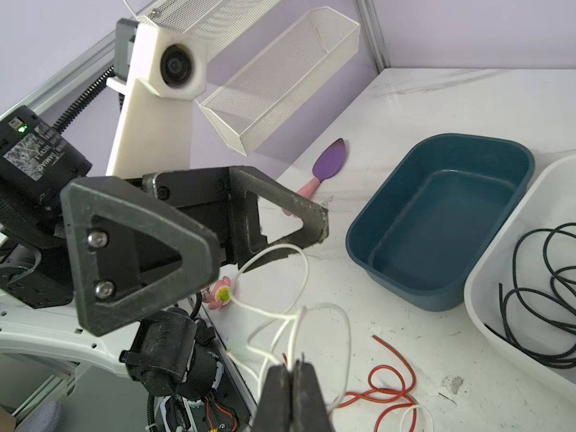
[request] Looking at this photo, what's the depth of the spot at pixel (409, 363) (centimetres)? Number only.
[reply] 37
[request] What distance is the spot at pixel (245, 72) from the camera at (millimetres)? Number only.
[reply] 642
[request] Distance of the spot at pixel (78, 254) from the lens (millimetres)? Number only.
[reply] 134
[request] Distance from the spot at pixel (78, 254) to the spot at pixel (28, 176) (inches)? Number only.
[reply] 4
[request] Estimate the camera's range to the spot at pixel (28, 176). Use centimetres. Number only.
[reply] 19
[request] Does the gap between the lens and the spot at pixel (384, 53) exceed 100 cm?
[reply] nope
